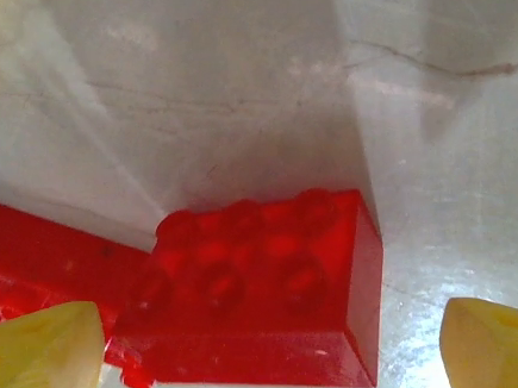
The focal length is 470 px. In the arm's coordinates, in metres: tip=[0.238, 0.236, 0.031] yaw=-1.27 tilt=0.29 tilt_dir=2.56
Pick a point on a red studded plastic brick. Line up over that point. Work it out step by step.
Red studded plastic brick: pixel (269, 295)
Going straight down, the gripper lands at: (269, 324)
Offset right in the image ≈ 0.001 m
Offset up in the image ≈ 0.013 m
Image right, in the arm's axes = (cos(yaw), sin(yaw)) = (cos(-1.27), sin(-1.27)) = (0.296, -0.955)
Image up, in the arm's axes = (-sin(yaw), cos(yaw)) = (0.955, 0.296)
Move = offset right × image right + offset up × image up = 0.001 × (0.296, -0.955) + 0.013 × (0.955, 0.296) = (0.013, 0.003) m
Target = tip + move = (0.238, 0.236) + (0.013, 0.003) = (0.251, 0.239) m
Distance to move = √(0.013² + 0.003²) = 0.013 m
Already lined up (within 0.02 m)? 0.013 < 0.02, so yes
